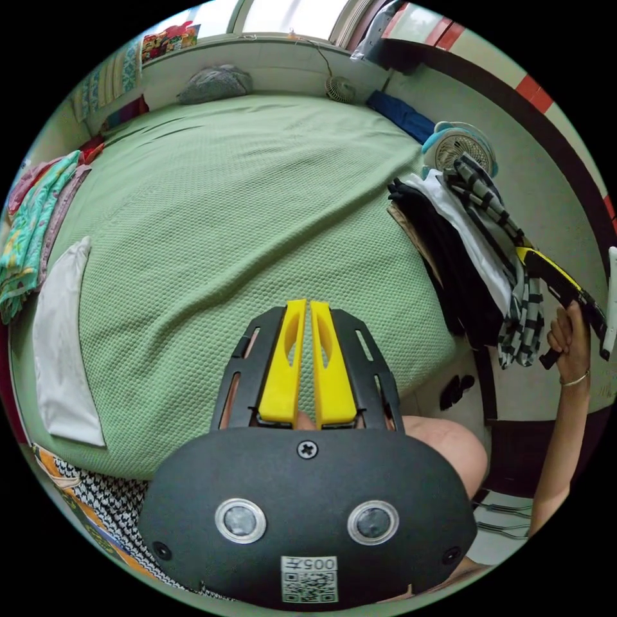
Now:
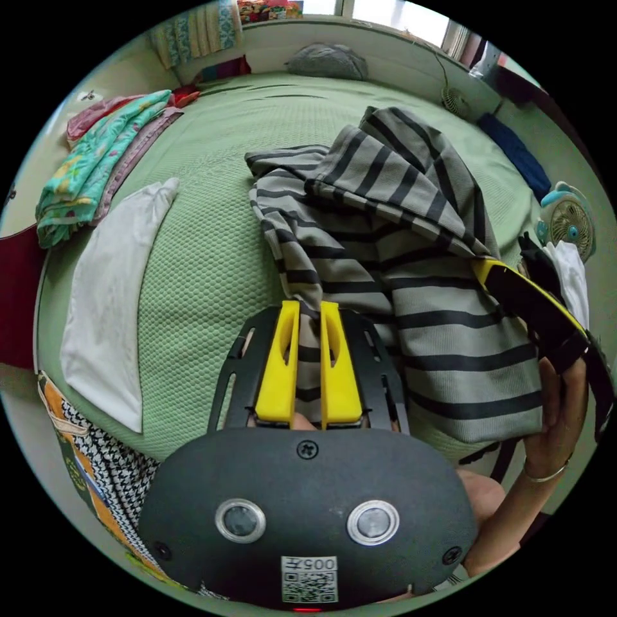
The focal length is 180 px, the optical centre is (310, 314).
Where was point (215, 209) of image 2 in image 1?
[115, 252]
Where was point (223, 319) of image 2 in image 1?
[129, 325]
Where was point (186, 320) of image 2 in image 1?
[109, 335]
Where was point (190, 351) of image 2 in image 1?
[115, 357]
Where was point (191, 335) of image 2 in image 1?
[113, 345]
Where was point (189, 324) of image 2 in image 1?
[111, 337]
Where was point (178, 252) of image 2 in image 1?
[97, 290]
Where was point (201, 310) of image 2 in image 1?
[116, 324]
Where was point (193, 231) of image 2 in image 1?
[104, 272]
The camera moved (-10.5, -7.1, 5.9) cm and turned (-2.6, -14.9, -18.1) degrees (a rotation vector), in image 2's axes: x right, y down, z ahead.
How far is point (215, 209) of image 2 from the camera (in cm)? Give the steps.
Same point in image 1: (115, 252)
Lens distortion: too large to triangulate
Depth ≈ 18.8 cm
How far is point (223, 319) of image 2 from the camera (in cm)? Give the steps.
Same point in image 1: (129, 325)
Lens distortion: too large to triangulate
Depth ≈ 17.6 cm
